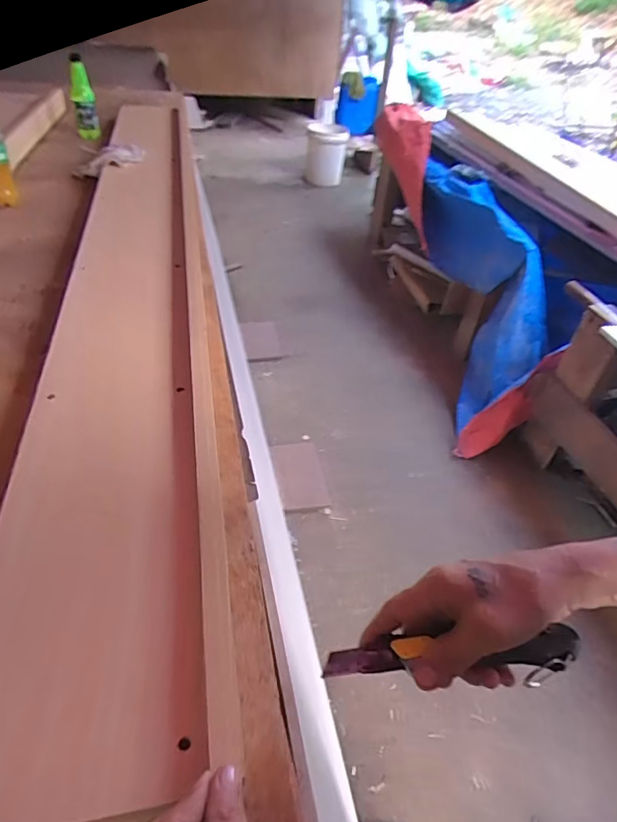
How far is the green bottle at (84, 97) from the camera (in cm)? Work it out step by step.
Endpoints: (72, 52), (93, 143)
True span: about 26.2 cm
Span in the image = sqrt((93 - 72)^2 + (143 - 52)^2) = 93 px
Focal length: about 500 px
Depth = focal length * true span / span in the image = 500 * 26.2 / 93 = 140.9 cm
